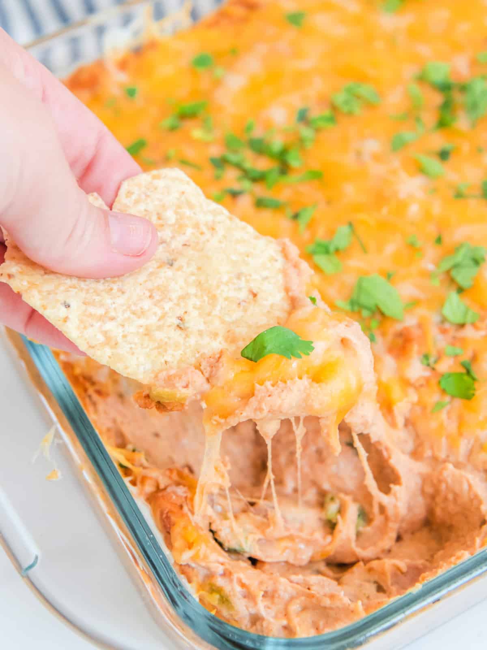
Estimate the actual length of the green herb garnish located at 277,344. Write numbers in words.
two centimetres
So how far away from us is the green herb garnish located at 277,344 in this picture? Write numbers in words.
twenty-nine centimetres
